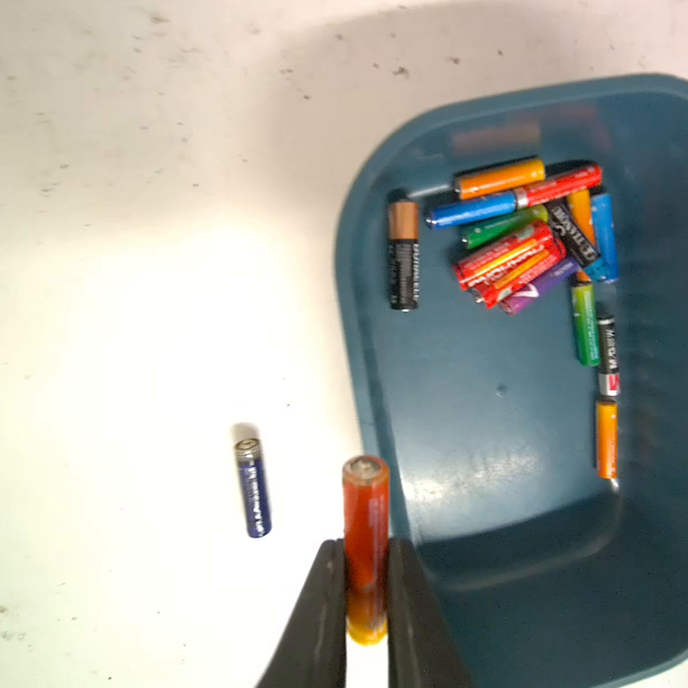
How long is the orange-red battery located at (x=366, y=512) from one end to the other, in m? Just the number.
0.044
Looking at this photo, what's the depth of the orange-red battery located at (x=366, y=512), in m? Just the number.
0.082
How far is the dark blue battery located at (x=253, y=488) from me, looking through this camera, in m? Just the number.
0.197
